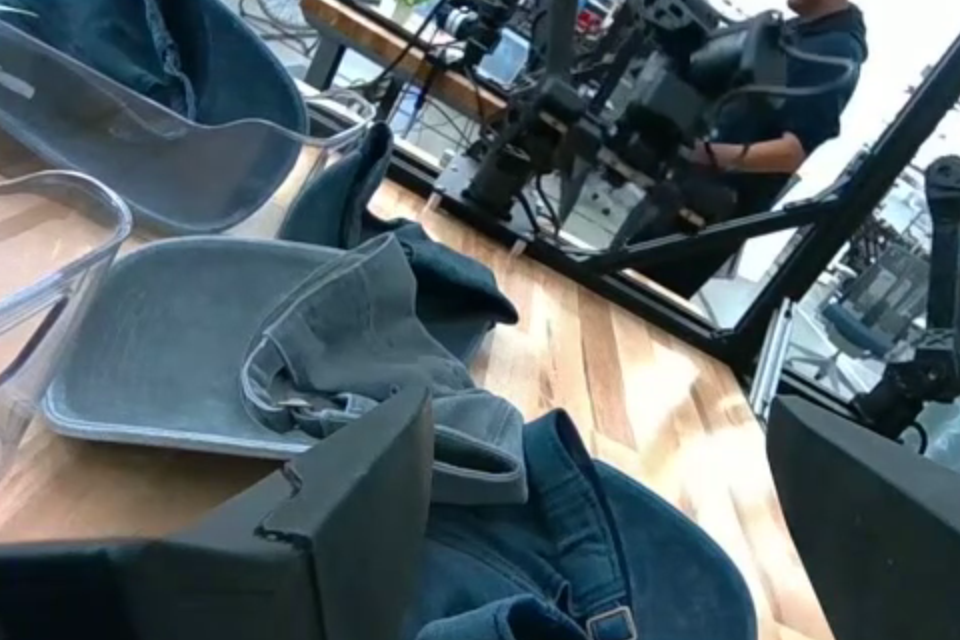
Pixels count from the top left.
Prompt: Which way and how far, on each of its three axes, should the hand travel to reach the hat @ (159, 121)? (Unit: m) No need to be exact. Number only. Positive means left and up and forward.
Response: [0.23, 0.04, 0.27]

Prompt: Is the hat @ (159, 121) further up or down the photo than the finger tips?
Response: up

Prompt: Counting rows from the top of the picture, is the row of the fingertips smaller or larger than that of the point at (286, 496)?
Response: smaller

